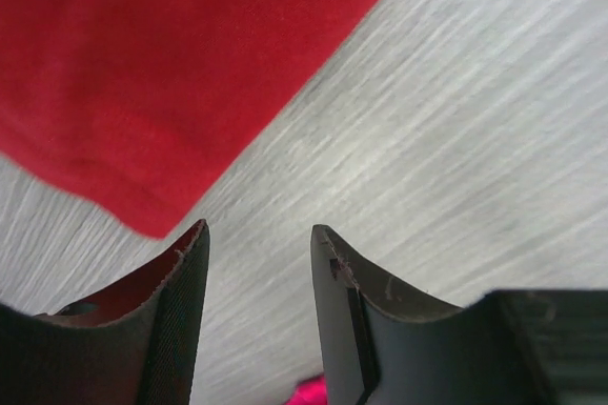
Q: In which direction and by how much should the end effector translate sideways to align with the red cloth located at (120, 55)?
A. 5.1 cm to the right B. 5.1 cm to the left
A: B
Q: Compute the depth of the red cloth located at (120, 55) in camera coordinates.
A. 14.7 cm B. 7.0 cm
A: A
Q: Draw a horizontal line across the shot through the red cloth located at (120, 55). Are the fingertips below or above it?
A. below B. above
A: A
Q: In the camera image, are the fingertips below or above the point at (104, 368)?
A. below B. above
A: B
